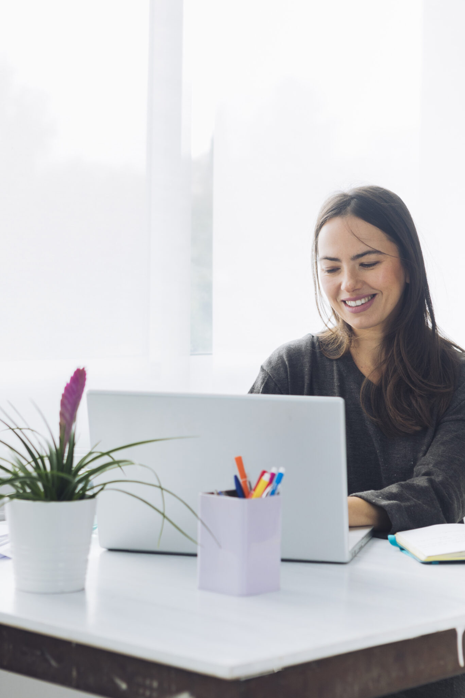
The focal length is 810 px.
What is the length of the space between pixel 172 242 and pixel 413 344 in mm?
642

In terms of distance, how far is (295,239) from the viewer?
7.04 ft

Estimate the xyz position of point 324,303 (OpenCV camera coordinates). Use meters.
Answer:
(0.22, -0.11, 1.94)

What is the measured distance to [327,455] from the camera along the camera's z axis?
973 mm

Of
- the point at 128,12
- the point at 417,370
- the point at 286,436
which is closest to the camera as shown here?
the point at 286,436

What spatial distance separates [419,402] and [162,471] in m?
0.70

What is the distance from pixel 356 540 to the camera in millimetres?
1100

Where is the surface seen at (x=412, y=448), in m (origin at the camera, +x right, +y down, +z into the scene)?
(0.35, 0.19, 1.56)

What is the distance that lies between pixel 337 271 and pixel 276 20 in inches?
33.6

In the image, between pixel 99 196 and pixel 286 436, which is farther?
pixel 99 196

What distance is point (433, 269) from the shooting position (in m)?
2.61

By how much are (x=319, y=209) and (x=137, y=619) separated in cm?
151

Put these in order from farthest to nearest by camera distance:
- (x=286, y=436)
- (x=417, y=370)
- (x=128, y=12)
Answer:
1. (x=128, y=12)
2. (x=417, y=370)
3. (x=286, y=436)

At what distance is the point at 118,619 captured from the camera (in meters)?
0.77

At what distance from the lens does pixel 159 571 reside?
0.97 meters

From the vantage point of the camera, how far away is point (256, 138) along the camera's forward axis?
6.84 ft

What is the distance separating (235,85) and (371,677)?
5.38 ft

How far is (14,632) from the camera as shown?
0.78 meters

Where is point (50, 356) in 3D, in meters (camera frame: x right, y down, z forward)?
(-0.39, 0.02, 1.72)

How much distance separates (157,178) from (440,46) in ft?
3.93

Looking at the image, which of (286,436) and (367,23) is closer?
(286,436)

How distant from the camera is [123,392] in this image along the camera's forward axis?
3.31 feet

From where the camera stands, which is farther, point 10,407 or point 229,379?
point 229,379
